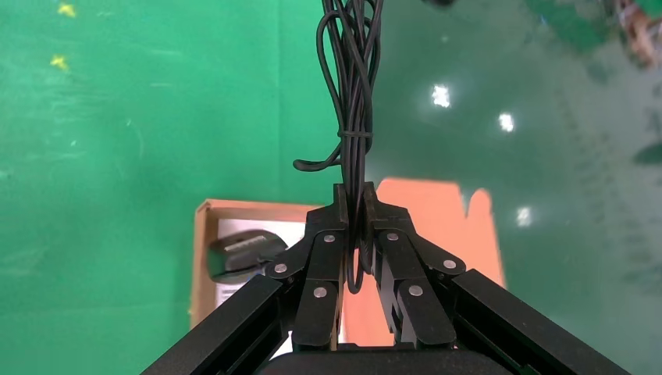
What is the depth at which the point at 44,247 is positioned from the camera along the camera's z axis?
0.269 m

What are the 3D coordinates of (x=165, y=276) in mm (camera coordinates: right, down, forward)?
(-154, 79, 312)

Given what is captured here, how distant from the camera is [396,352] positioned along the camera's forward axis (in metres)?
0.068

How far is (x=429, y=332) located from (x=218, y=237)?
11.75 inches

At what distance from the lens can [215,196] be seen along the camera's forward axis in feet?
1.170

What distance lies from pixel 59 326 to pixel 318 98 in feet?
1.211

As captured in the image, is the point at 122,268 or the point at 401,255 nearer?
the point at 401,255

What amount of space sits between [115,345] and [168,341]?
0.040m

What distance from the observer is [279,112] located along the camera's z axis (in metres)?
0.432

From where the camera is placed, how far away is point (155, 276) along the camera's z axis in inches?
12.11

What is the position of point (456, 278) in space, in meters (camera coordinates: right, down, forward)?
(0.034, 0.024, 0.095)

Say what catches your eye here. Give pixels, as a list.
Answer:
- mouse cord (353, 117)

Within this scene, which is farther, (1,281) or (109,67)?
(109,67)

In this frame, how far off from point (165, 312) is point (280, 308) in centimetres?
26.1

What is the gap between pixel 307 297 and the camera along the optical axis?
87mm

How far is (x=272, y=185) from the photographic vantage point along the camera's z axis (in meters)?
0.398

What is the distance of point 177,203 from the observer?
0.334 metres

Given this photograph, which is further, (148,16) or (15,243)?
(148,16)
